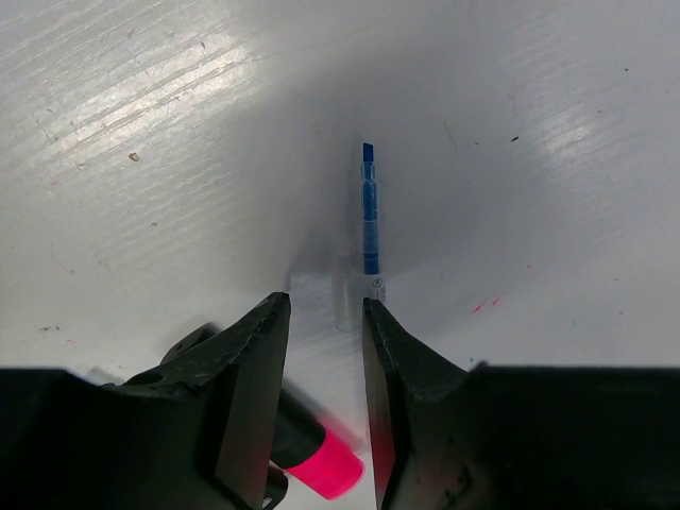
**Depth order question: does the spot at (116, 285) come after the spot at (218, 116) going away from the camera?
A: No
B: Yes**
B

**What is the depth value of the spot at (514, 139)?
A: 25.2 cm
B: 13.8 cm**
B

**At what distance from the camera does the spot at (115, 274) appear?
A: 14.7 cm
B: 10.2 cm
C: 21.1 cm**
A

